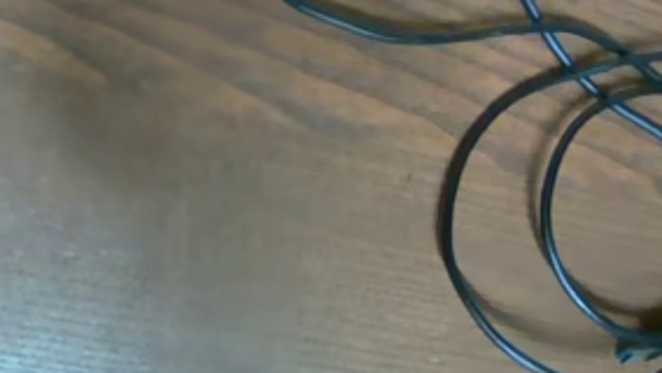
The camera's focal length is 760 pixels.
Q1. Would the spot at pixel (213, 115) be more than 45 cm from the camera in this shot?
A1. No.

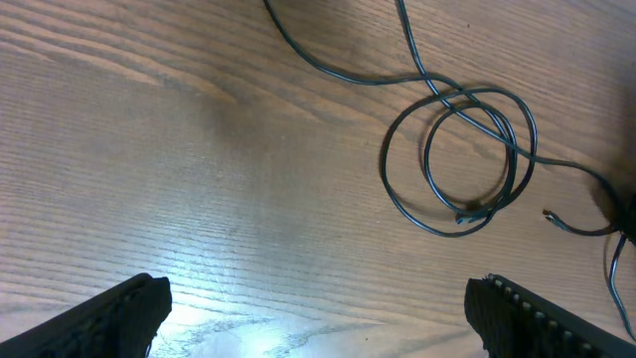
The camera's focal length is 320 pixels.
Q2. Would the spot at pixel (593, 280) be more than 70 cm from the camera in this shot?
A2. No.

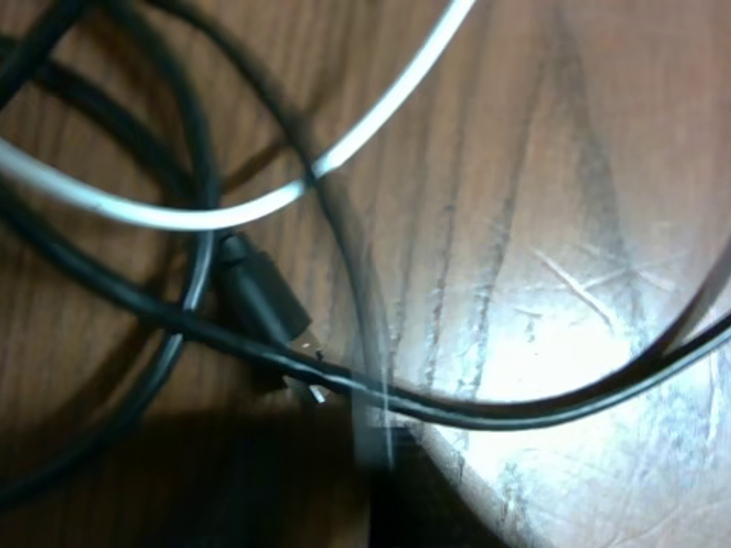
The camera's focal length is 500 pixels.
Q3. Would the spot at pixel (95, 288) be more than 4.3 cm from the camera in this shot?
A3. Yes.

